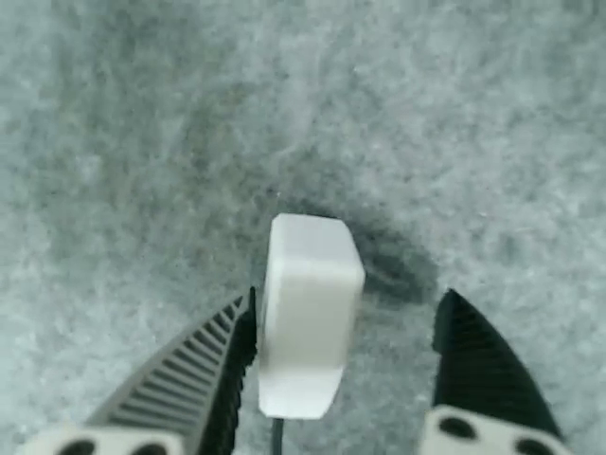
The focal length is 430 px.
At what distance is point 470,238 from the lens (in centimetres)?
12.1

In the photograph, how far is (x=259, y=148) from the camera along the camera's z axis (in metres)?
0.117

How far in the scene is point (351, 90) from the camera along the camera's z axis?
0.110m

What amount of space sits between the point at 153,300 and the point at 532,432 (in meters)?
0.108

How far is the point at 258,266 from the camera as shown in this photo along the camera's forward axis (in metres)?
0.129

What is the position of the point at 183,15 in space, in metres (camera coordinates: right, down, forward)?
(-0.029, -0.053, 0.107)

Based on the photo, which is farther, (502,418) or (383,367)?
(383,367)

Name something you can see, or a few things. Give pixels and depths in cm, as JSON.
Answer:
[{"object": "upright white block", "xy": [308, 314], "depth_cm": 10.1}]

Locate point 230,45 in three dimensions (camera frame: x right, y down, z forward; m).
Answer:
(-0.018, -0.047, 0.109)

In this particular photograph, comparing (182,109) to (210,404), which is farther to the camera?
(182,109)

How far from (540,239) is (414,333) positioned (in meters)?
0.045

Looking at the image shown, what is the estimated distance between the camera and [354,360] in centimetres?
13.7

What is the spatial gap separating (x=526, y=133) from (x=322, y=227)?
0.058 meters

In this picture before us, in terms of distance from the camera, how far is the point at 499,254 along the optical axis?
0.122 m

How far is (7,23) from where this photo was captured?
0.111 m

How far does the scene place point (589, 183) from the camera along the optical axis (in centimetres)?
11.3

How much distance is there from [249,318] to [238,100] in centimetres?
5.8

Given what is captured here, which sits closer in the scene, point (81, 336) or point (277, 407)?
point (277, 407)
